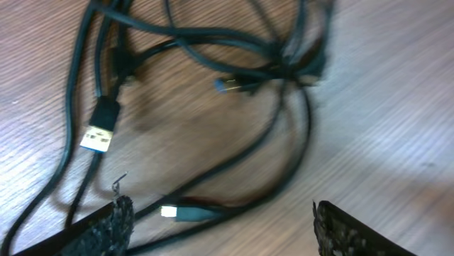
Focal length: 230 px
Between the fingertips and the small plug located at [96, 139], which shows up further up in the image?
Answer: the small plug located at [96, 139]
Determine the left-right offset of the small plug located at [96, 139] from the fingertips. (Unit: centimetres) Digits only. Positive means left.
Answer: 7.0
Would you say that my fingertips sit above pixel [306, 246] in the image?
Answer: yes
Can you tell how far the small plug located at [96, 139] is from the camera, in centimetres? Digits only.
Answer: 12.4
